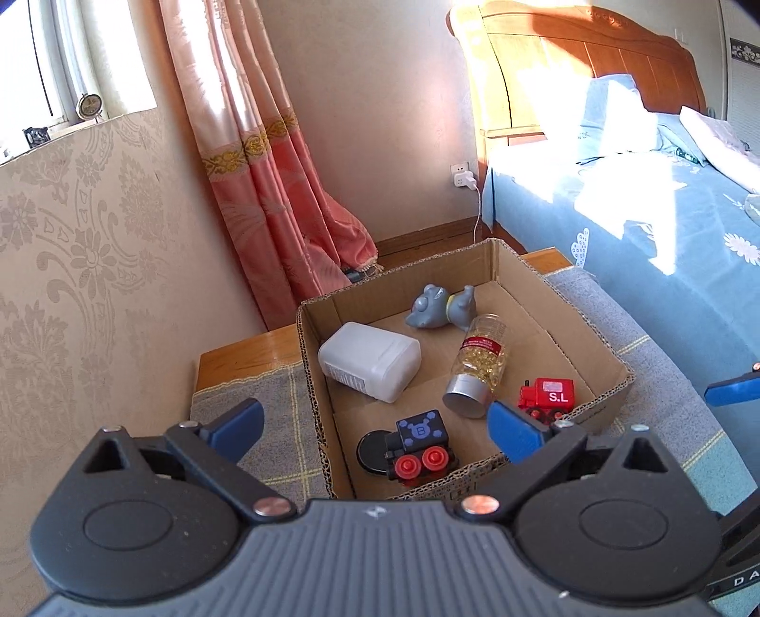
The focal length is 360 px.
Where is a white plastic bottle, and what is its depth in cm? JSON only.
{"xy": [371, 368], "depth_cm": 31.3}
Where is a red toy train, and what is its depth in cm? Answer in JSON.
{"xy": [546, 397], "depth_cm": 26.9}
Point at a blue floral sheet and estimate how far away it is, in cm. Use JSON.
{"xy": [665, 228], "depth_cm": 64.1}
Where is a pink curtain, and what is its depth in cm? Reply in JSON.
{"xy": [266, 166], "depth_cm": 71.2}
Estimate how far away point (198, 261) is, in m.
0.591
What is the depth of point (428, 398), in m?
0.329
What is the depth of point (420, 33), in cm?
100.3
